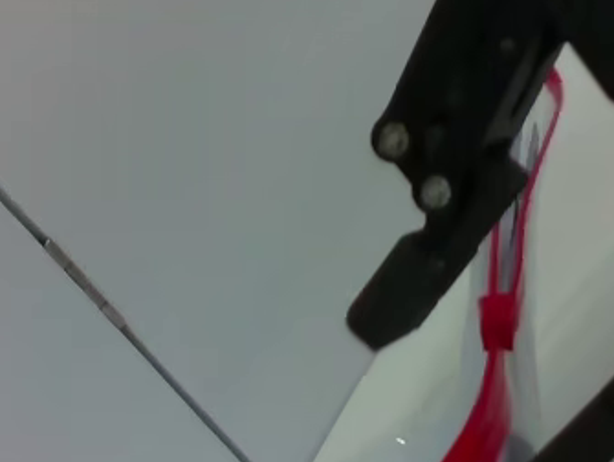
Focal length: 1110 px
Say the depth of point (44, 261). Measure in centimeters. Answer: Depth: 36.7 centimeters.
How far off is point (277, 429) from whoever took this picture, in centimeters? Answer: Its depth is about 45.5 centimeters.
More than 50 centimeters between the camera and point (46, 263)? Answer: Nope
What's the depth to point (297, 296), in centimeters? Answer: Approximately 45.9 centimeters.
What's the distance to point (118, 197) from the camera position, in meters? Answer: The depth is 0.387 meters.
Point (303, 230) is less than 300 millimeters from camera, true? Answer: Nope
